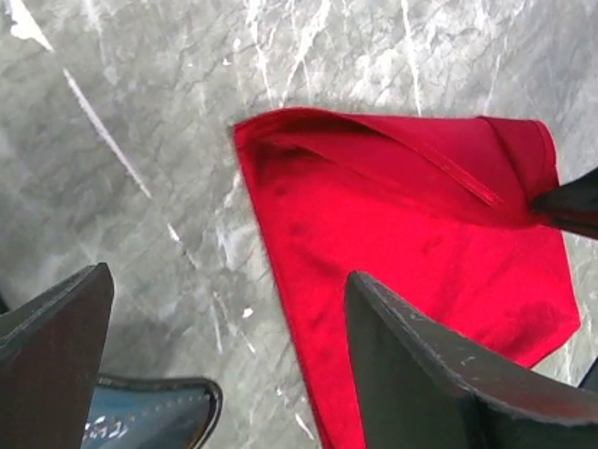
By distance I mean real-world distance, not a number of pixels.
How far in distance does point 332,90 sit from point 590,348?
1.071 feet

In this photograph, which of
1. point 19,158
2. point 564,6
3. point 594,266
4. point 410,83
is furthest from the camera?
point 594,266

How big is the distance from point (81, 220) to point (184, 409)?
0.09 meters

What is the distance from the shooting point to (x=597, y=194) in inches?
13.30

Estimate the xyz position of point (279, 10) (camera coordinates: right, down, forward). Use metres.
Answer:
(-0.010, -0.106, 0.279)

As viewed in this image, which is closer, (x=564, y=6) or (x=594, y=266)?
(x=564, y=6)

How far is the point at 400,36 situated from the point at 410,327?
26.2cm

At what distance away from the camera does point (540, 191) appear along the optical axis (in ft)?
1.24

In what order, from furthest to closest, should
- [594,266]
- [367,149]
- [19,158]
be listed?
[594,266] → [367,149] → [19,158]

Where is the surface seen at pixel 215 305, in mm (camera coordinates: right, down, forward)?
(-40, 38, 267)

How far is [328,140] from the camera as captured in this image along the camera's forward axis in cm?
28.9

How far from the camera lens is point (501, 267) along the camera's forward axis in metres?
0.39

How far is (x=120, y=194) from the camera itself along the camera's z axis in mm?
236

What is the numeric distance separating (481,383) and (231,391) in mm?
213

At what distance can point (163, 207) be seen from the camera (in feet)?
0.82

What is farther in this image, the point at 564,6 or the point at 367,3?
the point at 564,6

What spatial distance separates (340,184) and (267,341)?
9.1 cm

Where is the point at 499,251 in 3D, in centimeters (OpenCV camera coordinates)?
(13.2, 1.8, 38.9)

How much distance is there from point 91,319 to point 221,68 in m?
0.16

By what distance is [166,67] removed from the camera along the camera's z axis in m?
0.24

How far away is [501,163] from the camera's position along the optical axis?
1.199 ft

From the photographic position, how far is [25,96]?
0.692ft

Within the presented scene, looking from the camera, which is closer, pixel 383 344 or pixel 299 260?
pixel 383 344
